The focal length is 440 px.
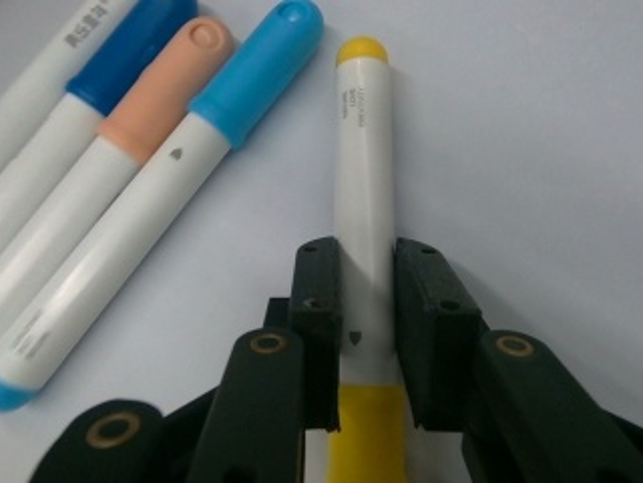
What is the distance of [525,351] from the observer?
68mm

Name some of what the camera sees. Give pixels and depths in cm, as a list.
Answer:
- yellow marker (366, 182): 9.6 cm

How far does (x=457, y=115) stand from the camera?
12.3 cm

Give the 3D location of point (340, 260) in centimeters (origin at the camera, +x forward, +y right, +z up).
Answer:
(9.5, 0.4, -0.4)

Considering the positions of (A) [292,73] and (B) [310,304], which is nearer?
(B) [310,304]

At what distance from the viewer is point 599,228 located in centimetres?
11.3

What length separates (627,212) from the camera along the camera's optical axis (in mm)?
113

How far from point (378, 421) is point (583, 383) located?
5.6 centimetres

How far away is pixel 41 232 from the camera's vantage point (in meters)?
0.111

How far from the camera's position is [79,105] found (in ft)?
0.390

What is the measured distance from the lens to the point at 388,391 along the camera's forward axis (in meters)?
0.087

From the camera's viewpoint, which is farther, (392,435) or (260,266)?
(260,266)

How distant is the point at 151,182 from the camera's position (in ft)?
0.366

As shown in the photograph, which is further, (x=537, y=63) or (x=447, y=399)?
(x=537, y=63)

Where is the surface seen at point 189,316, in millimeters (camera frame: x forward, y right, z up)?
(115, -35, -20)

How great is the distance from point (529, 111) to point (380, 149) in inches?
2.09

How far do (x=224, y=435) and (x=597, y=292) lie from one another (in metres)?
0.100

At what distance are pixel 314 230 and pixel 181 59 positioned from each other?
5.9 cm
